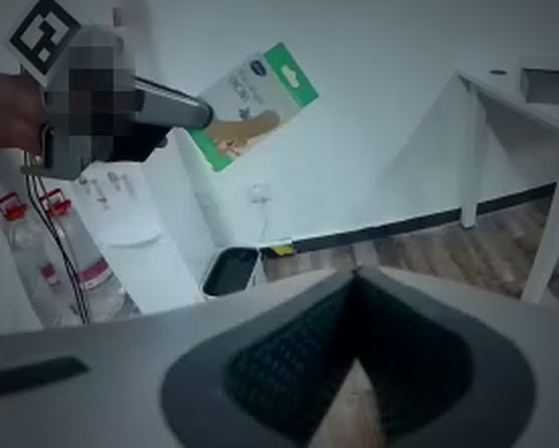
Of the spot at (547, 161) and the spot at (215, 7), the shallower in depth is the spot at (215, 7).
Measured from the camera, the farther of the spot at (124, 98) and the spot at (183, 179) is the spot at (183, 179).
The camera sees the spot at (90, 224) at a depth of 36.5 inches.
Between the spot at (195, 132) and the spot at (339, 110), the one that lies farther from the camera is the spot at (339, 110).
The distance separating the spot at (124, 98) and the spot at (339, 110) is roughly 31.9 inches.
